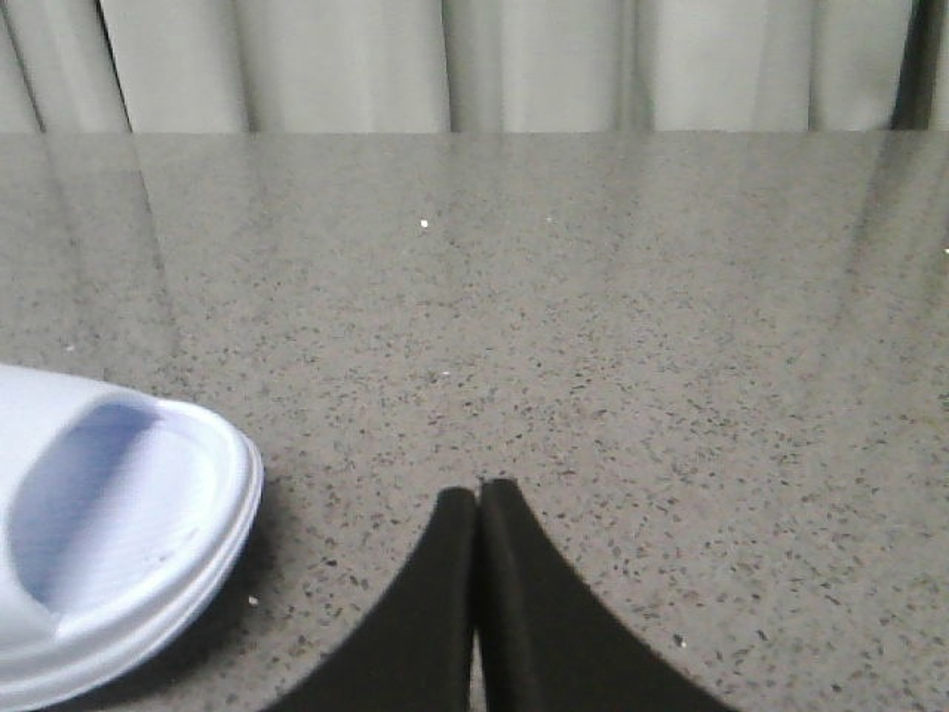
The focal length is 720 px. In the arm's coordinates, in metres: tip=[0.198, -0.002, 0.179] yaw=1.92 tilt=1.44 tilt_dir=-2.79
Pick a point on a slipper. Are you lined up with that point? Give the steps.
Slipper: pixel (129, 490)
Spot straight below the gripper: below the picture
Gap right in the picture ≈ -0.098 m
Gap up in the picture ≈ 0.072 m
Picture right, in the arm's axes = (cos(yaw), sin(yaw)) = (cos(1.92), sin(1.92)) = (-0.342, 0.940)
Picture up, in the arm's axes = (-sin(yaw), cos(yaw)) = (-0.940, -0.342)
Move = gap right · picture right + gap up · picture up = -0.098 · (-0.342, 0.940) + 0.072 · (-0.940, -0.342) = (-0.034, -0.117) m
New position = tip + move = (0.198, -0.002) + (-0.034, -0.117) = (0.164, -0.119) m
Length of the move = √((-0.034)² + (-0.117)²) = 0.122 m
Lined up (within 0.02 m)? 0.122 ≥ 0.02, so no
